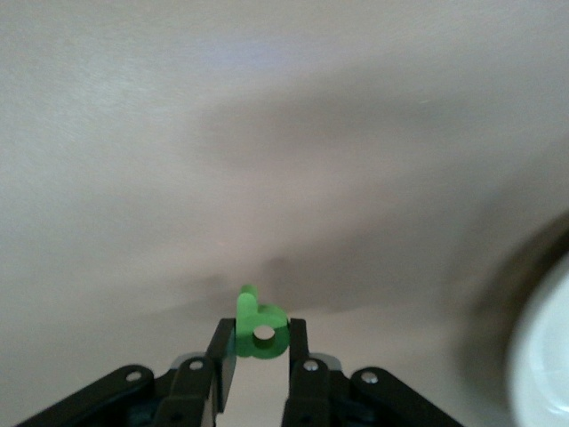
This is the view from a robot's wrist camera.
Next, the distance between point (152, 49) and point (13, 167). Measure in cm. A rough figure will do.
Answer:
~9 cm
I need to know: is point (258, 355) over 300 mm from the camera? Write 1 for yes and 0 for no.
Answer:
0
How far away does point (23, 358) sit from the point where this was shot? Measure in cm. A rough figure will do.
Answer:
Maybe 20 cm.
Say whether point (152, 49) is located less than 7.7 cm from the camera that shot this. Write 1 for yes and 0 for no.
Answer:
0
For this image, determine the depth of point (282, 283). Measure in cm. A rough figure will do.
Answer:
Estimated at 19 cm.
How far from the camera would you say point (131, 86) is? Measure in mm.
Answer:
Approximately 159 mm.
